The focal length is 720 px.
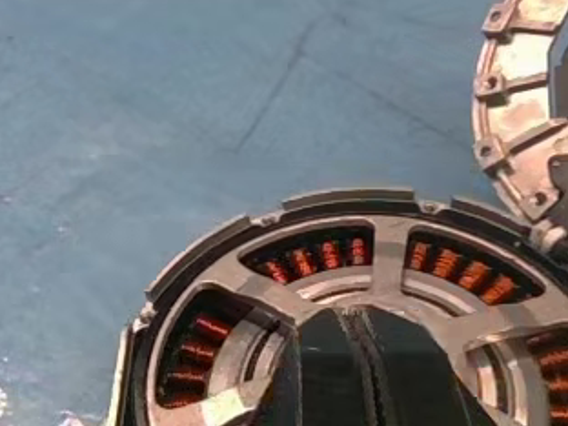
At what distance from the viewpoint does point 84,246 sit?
0.201 meters

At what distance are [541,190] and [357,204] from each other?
38 millimetres

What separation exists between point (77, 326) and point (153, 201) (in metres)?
0.047

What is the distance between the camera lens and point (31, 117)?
24.5cm

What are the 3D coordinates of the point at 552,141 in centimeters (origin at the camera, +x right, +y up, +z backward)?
(5.7, 1.5, -15.6)

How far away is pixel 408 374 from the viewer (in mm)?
77

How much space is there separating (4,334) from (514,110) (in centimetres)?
13.5

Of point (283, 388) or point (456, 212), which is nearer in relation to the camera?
point (283, 388)

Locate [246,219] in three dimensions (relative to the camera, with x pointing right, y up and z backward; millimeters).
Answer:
(-8, -2, -154)

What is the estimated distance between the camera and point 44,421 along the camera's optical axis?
162mm

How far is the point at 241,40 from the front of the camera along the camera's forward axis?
26.8 cm

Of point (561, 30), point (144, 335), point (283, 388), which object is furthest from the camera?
point (561, 30)

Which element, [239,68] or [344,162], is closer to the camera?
[344,162]

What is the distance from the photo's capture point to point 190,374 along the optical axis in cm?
13.6

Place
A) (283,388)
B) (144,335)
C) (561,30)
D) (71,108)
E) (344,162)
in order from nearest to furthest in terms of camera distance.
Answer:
1. (283,388)
2. (144,335)
3. (561,30)
4. (344,162)
5. (71,108)

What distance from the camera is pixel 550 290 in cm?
14.1

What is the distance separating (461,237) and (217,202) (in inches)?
3.25

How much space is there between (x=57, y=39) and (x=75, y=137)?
6.4cm

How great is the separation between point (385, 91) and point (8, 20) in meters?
0.158

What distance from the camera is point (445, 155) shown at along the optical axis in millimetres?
218

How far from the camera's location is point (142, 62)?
263 millimetres

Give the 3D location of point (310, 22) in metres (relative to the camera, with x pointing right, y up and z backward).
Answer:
(0.009, 0.071, -0.274)
